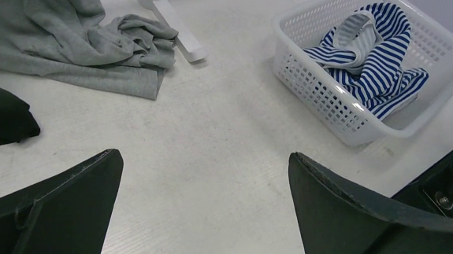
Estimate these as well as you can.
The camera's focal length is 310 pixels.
Question: How far left/right must the TCP travel to sit in line with the striped cloth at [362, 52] in cm?
Answer: right: 23.4cm

Question: How much approach distance remains between the fingertips and the striped cloth in cm?
Answer: 31.6cm

